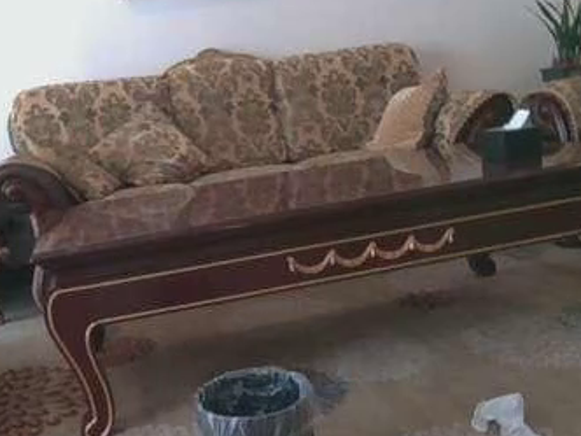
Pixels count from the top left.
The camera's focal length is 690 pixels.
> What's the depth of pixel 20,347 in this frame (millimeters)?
Around 2426 mm.
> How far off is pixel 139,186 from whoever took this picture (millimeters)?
It's 3041 mm away.
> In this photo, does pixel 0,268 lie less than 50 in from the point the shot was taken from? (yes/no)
no
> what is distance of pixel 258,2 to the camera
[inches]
I'd say 146 in.
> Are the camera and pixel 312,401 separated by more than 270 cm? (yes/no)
no
